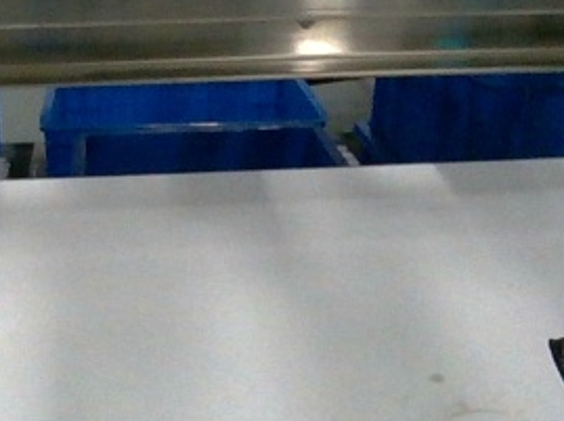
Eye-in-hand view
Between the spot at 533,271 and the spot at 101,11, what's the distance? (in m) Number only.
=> 0.259
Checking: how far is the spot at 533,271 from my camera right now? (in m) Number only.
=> 0.463
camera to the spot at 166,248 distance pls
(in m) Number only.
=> 0.453
